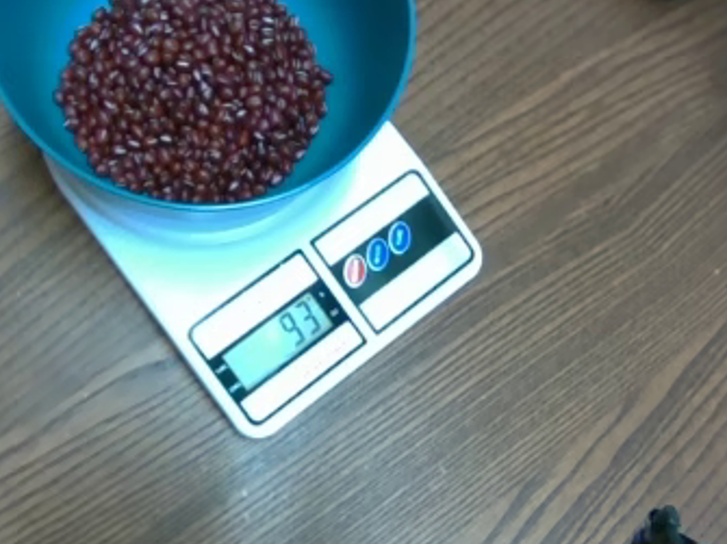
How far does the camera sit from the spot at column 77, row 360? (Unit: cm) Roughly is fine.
32 cm
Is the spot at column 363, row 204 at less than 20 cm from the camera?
No
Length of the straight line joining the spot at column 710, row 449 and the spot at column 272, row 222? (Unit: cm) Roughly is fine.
26 cm
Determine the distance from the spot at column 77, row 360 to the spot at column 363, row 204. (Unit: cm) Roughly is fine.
16 cm
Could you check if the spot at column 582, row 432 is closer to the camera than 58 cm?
Yes
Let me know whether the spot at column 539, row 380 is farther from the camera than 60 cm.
No
